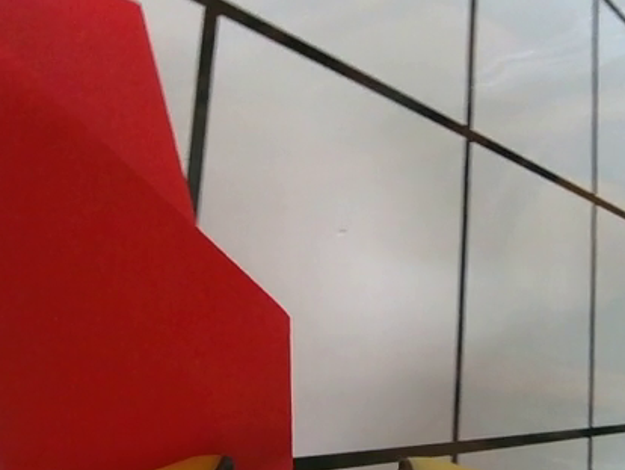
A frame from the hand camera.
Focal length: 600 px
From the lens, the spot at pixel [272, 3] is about 14.3 cm away.
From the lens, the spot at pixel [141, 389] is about 10.1 cm away.
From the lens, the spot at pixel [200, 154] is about 12.6 cm away.
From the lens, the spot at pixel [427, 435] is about 17.1 cm away.
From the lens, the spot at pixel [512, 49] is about 22.2 cm away.
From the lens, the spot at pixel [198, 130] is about 12.6 cm away.
